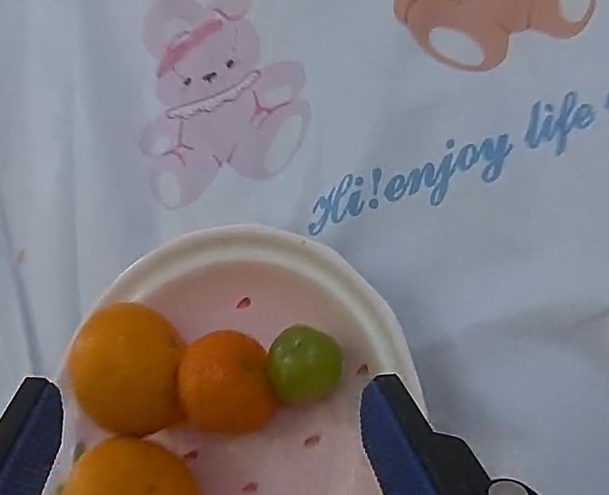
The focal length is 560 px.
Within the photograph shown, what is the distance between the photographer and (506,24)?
233 mm

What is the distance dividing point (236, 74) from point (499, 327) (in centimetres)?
19.8

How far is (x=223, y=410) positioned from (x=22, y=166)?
0.825ft

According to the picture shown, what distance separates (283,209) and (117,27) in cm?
20.6

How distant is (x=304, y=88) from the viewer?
27.9 centimetres

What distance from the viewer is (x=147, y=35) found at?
34.9cm

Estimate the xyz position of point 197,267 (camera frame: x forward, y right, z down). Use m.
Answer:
(0.264, -0.051, 0.010)

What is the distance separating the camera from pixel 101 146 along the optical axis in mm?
332

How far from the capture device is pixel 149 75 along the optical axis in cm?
33.8

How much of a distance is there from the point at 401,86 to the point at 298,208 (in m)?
0.075

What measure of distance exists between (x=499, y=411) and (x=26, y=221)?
0.307 meters

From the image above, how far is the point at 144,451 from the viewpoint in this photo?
0.218 metres

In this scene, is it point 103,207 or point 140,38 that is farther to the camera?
point 140,38

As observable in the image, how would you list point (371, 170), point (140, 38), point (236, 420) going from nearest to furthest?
point (236, 420), point (371, 170), point (140, 38)

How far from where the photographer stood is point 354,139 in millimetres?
256

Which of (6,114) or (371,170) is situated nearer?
(371,170)

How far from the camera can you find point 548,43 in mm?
222

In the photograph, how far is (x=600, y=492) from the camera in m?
0.163

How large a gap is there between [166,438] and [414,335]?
0.432 feet

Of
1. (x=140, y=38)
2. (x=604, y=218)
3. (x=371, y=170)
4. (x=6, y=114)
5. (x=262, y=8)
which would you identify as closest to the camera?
(x=604, y=218)

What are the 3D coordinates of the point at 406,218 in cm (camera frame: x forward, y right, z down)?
(23.5, 4.4, -1.2)

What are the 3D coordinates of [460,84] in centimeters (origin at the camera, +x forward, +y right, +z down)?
(23.7, 7.2, -7.2)
